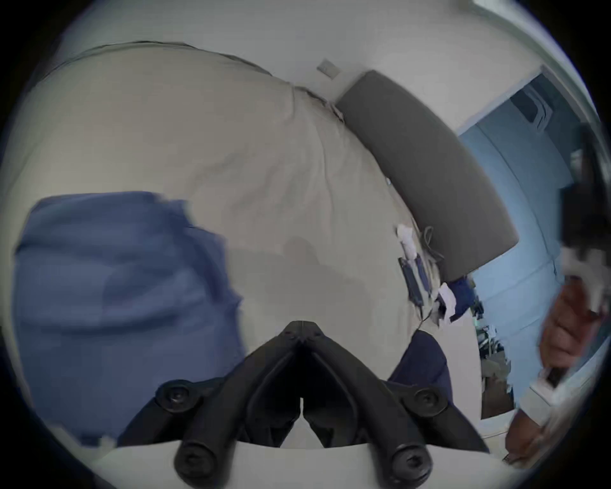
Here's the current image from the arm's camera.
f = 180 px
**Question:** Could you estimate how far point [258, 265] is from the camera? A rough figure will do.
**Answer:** 8 inches

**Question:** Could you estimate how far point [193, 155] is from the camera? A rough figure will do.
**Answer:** 8 inches

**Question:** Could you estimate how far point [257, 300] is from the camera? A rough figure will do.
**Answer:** 7 inches

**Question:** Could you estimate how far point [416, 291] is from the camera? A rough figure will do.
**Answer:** 17 inches

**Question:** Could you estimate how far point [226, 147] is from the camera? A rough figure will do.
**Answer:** 10 inches

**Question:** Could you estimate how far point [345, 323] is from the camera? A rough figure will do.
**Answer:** 9 inches

